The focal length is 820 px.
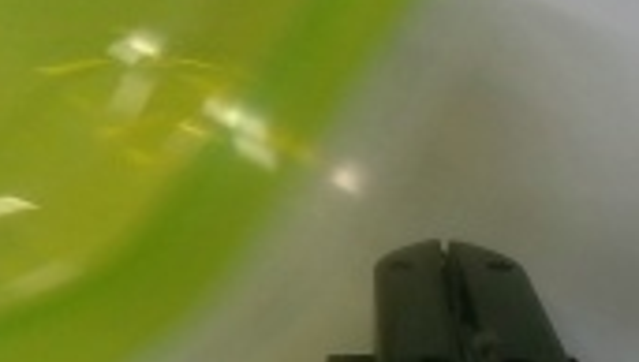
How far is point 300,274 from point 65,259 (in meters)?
0.034

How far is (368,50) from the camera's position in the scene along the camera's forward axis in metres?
0.139

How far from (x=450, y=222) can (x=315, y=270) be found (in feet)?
0.093

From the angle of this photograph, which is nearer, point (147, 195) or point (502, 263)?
point (502, 263)

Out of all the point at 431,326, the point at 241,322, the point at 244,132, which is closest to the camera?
the point at 431,326

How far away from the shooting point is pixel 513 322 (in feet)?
0.269

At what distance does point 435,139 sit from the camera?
0.135m

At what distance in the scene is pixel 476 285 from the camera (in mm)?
89

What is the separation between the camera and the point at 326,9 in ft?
0.478

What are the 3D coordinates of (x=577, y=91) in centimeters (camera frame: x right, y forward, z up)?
(4.3, 13.6, 1.5)

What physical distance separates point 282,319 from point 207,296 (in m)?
0.012

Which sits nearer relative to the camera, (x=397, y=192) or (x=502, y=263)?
(x=502, y=263)

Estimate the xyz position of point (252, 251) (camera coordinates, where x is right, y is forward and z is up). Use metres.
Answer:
(-0.009, 0.113, -0.010)

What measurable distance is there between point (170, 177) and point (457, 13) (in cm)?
6.1

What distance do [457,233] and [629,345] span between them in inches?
1.19

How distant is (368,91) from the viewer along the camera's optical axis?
135mm

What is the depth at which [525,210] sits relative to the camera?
0.411 feet

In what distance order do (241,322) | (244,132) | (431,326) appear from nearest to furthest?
(431,326) < (241,322) < (244,132)

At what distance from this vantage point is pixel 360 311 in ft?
0.334

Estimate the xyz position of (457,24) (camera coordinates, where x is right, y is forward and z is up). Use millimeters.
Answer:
(25, 148, 28)

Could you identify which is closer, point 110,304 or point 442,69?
point 110,304

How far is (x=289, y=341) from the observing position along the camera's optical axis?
10.0cm

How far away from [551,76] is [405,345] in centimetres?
7.4
